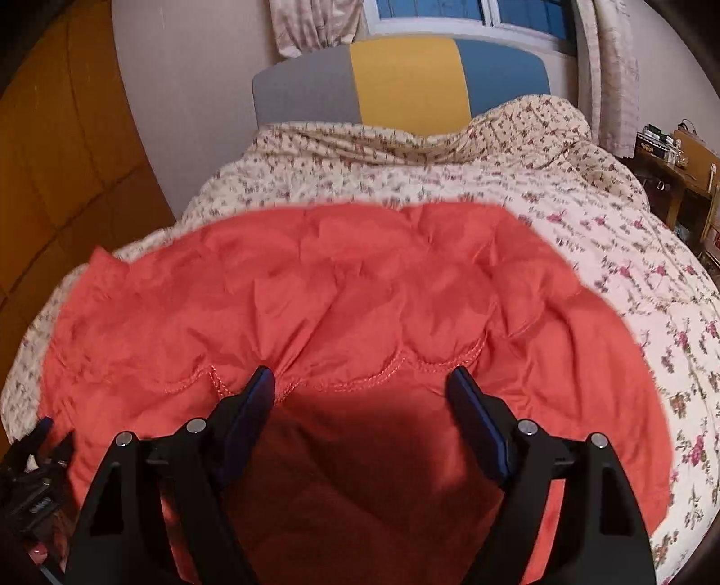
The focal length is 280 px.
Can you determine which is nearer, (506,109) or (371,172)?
(371,172)

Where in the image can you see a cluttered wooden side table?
(675, 152)

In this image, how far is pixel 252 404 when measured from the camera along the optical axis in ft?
0.277

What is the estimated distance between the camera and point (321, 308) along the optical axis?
132mm

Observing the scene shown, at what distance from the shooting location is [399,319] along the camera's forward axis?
0.126 meters

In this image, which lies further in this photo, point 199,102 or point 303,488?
point 199,102

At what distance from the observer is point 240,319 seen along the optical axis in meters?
0.127

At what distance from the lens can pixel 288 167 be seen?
0.845m

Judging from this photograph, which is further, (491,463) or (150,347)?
(150,347)

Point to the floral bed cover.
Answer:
(652,315)

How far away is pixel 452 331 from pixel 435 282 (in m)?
0.032

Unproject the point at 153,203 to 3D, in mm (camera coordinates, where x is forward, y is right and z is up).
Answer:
(1296, -1296, 621)

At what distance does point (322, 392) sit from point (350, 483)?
0.129 feet

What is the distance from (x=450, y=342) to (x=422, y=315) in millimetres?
18

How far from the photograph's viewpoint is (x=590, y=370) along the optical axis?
90 millimetres

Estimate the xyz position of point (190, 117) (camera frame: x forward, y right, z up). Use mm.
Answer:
(1040, -924, 1007)

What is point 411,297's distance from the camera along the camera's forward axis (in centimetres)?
13.4

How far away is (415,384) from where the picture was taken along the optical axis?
107 mm

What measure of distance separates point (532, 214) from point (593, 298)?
0.771 ft
